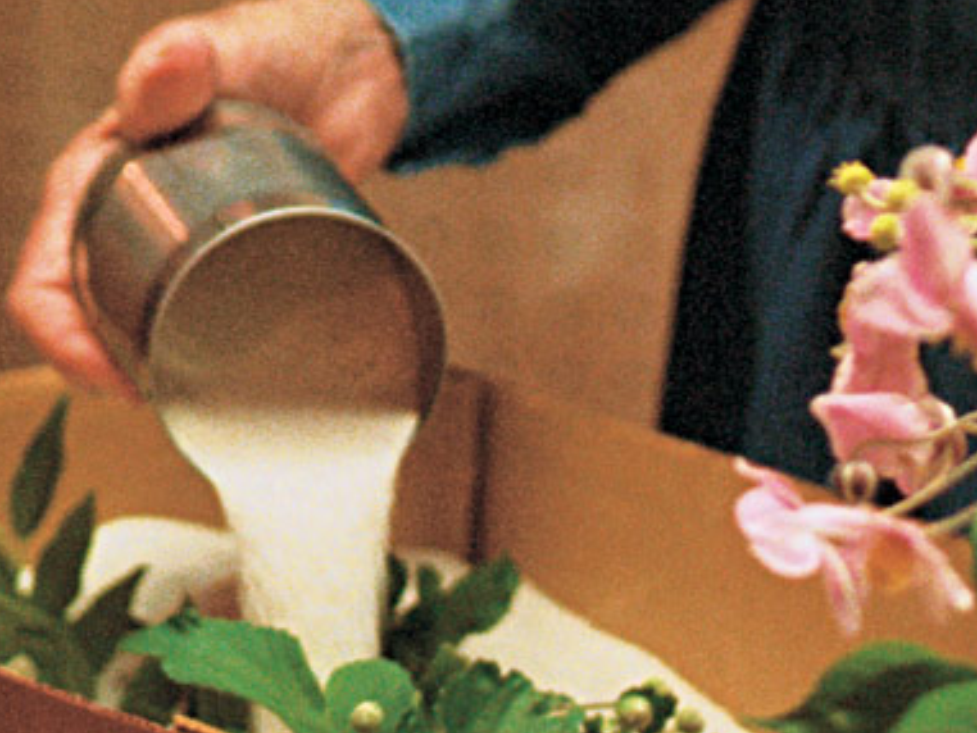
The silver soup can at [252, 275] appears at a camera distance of 906 mm.
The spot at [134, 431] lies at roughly 1052 mm from the camera.
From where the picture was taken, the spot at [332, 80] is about 1013 mm away.
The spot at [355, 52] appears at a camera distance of 1016 mm.
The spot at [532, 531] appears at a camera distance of 1021 mm.
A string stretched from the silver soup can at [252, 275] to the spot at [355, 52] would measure 130 mm.
